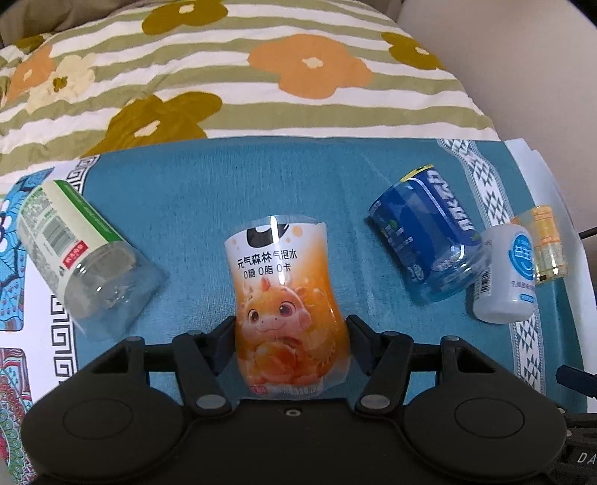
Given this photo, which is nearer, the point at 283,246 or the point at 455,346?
the point at 455,346

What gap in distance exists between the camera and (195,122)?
446 mm

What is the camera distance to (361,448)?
46 mm

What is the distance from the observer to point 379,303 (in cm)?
20.3

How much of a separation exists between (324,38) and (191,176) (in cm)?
66.3

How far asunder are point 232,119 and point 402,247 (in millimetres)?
413

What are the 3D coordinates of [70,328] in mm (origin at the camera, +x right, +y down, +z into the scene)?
(-172, 54, 159)

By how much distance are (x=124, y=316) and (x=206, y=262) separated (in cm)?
7.5

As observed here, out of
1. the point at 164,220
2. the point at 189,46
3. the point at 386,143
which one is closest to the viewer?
the point at 164,220

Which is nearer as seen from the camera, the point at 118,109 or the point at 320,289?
the point at 320,289

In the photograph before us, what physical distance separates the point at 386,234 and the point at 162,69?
0.624 metres

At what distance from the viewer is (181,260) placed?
0.190 meters

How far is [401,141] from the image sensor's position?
0.900 feet

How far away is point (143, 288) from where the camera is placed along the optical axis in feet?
0.583

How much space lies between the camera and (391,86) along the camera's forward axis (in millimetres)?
549

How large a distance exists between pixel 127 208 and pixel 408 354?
217 mm

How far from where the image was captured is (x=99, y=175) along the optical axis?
0.651 ft

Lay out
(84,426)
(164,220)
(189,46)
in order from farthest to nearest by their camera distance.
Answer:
(189,46) → (164,220) → (84,426)

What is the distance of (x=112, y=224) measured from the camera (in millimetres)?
188

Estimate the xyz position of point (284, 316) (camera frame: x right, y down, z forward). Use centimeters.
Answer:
(-0.4, 2.5, 12.2)

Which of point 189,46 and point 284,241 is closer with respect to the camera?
point 284,241

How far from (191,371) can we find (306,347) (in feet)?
0.189

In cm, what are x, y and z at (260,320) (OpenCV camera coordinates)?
(-1.5, 2.8, 12.4)
